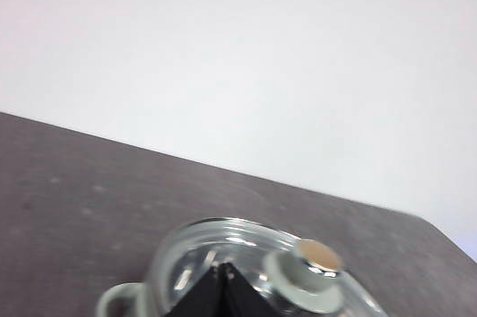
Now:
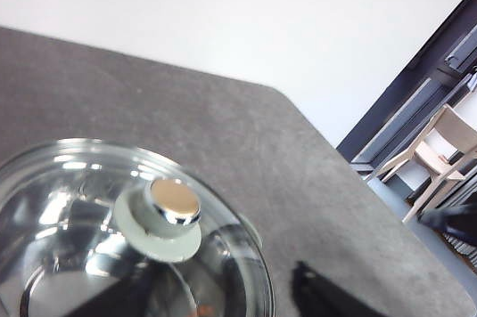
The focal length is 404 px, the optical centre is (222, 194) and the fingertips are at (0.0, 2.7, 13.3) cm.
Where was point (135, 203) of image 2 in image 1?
[284, 260]
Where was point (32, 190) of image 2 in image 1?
[200, 253]
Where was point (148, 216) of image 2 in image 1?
[295, 268]
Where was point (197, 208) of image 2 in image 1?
[338, 269]
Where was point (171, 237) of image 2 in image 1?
[314, 291]
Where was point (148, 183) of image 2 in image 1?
[297, 242]
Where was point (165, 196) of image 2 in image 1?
[312, 253]
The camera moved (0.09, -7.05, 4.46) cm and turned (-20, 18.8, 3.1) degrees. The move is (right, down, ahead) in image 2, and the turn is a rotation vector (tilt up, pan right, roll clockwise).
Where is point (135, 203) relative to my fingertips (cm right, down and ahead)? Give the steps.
Match in image 1: (284, 260)
Lens distortion: small
Corrected for the turn = (284, 260) rotated by (20, -18.8, -3.1) degrees = (148, 116)
Shift in y = 116 - 203 = -87 px
Pixels from centre = 116 - 194 = -78 px
Depth = (focal length * move down - pixels from centre * move ahead) / shift = (404 * (-7.05) - (-78) * 4.46) / (-87) = (-2848.2 - (-347.88)) / (-87) = -2500.32 / (-87) = 28.7 cm
Right of the camera = (x - centre x) * depth / focal length = (135 - 222) * 28.7 / 404 = -6.2 cm
Down from the camera = (y - centre y) * depth / focal length = (203 - 194) * 28.7 / 404 = 0.6 cm
Offset = (right, down, depth) - fingertips = (-6.2, 0.6, 28.7) - (0.0, 2.7, 13.3) = (-6.2, -2.1, 15.4) cm
Between the fingers? no
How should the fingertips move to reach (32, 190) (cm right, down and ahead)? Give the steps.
Match in image 1: (200, 253)
Lens distortion: small
Corrected for the turn = (200, 253) rotated by (20, -18.8, -3.1) degrees = (57, 113)
Shift in y = 113 - 190 = -77 px
Pixels from centre = 113 - 194 = -81 px
Depth = (focal length * move down - pixels from centre * move ahead) / shift = (404 * (-7.05) - (-81) * 4.46) / (-77) = (-2848.2 - (-361.26)) / (-77) = -2486.94 / (-77) = 32.3 cm
Right of the camera = (x - centre x) * depth / focal length = (32 - 222) * 32.3 / 404 = -15.2 cm
Down from the camera = (y - centre y) * depth / focal length = (190 - 194) * 32.3 / 404 = -0.3 cm
Offset = (right, down, depth) - fingertips = (-15.2, -0.3, 32.3) - (0.0, 2.7, 13.3) = (-15.2, -3.0, 19.0) cm
Between the fingers? no
